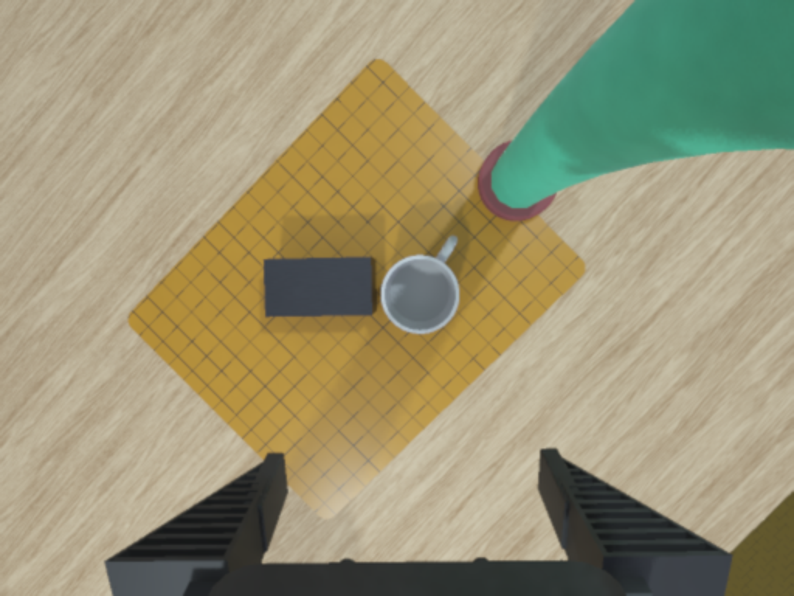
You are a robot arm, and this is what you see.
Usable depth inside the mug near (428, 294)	2.9 inches
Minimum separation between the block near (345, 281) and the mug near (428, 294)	0.4 inches
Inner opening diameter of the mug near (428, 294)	2.9 inches
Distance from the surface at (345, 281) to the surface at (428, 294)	4.3 inches
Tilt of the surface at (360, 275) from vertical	90°
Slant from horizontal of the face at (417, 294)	0°
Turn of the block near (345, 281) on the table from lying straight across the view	1°
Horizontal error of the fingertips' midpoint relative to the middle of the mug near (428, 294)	2.2 inches
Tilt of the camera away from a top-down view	4°
